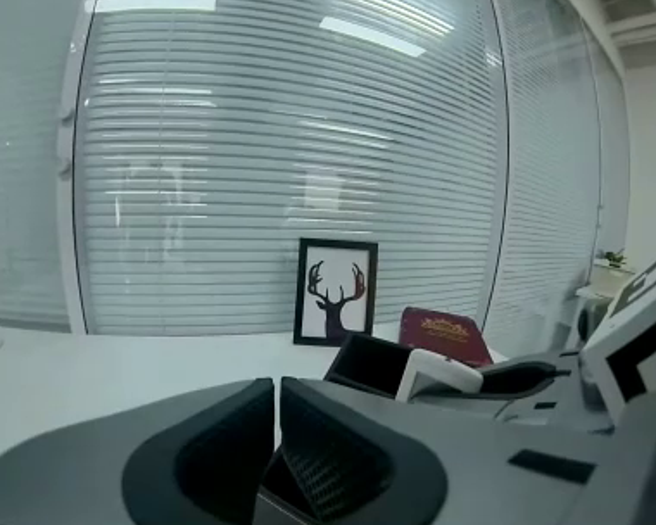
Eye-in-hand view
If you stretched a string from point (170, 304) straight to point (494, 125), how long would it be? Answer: 99.3cm
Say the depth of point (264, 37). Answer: 40.3cm
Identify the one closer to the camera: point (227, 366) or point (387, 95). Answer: point (227, 366)
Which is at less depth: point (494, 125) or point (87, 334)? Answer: point (87, 334)
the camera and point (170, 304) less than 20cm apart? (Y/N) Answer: N
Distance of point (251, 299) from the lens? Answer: 51.7cm
